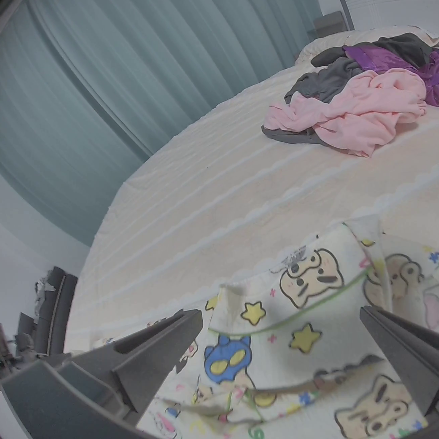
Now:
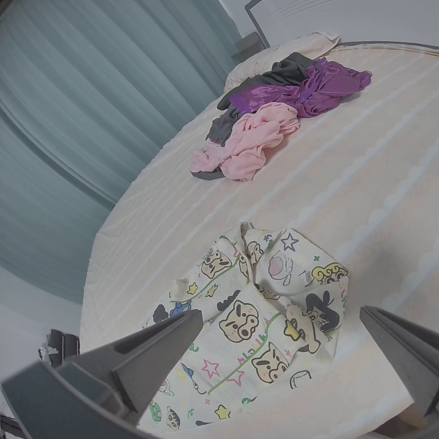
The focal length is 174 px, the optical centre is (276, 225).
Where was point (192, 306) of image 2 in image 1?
[254, 354]
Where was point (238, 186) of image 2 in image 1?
[347, 160]
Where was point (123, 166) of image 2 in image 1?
[168, 120]
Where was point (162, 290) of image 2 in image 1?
[190, 285]
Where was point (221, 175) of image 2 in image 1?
[314, 140]
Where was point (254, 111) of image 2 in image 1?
[379, 72]
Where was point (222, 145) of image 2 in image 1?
[325, 100]
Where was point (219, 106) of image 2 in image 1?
[314, 62]
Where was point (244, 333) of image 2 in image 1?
[375, 426]
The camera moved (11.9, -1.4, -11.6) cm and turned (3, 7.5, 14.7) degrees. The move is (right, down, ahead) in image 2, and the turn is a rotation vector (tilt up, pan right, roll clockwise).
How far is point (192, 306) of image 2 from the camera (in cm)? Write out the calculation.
Match in image 1: (254, 354)
Lens distortion: too large to triangulate
Estimated depth ≈ 22.6 cm
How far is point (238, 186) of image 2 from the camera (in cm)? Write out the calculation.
Match in image 1: (347, 160)
Lens distortion: too large to triangulate
Estimated depth ≈ 34.5 cm
